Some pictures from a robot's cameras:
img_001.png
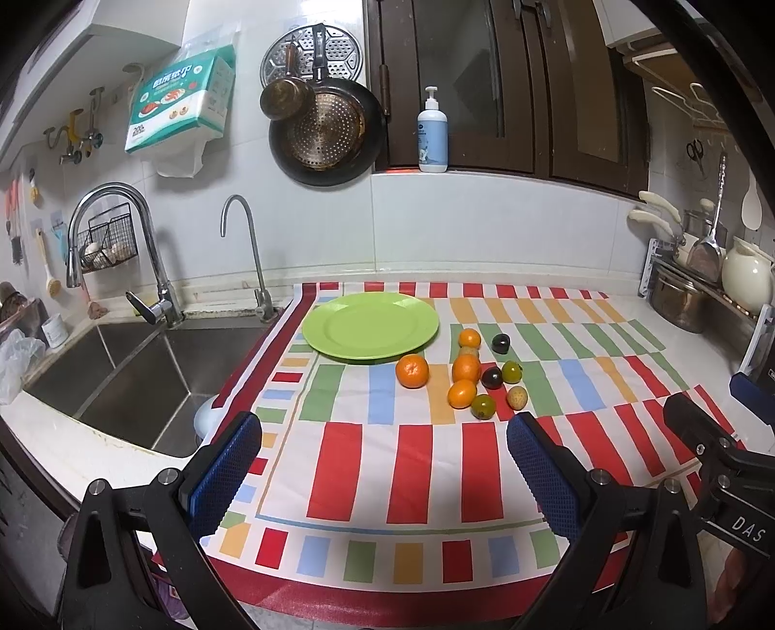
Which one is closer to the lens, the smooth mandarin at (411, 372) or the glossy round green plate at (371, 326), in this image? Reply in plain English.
The smooth mandarin is closer.
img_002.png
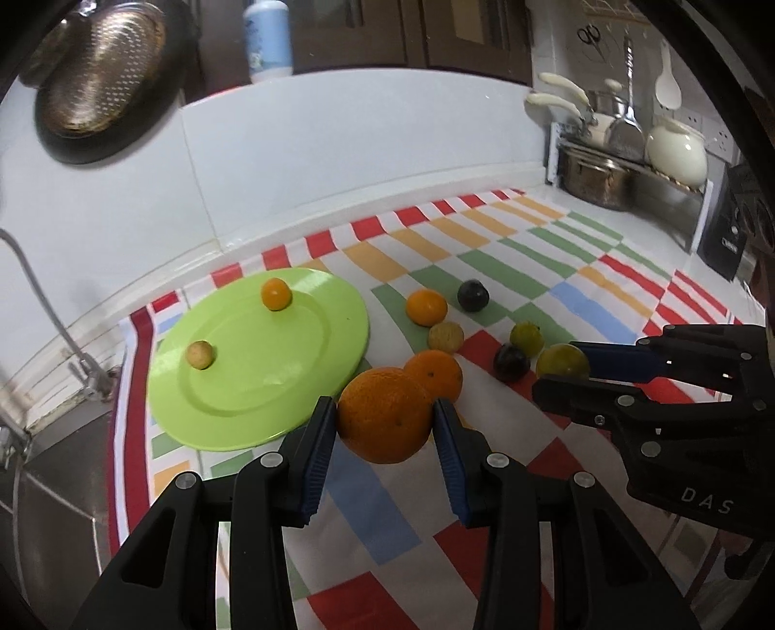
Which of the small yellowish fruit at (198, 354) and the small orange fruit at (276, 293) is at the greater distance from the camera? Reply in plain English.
The small orange fruit is more distant.
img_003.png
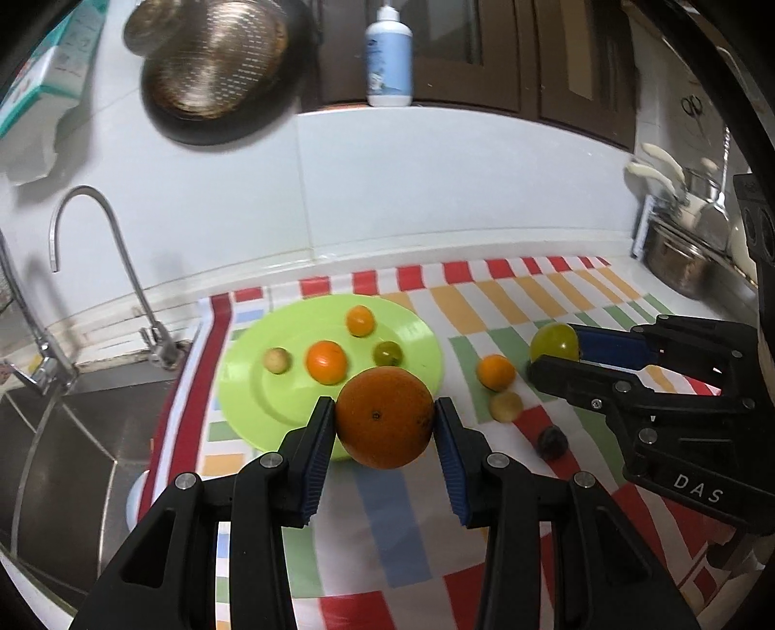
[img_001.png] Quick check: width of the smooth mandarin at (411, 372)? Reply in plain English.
Approximately 4.0 cm.
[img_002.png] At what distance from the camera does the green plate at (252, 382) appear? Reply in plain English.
It's about 22.3 cm away.
